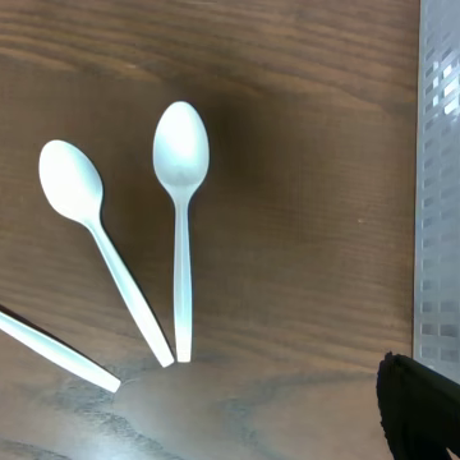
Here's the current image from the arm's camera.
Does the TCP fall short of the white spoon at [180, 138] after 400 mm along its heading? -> no
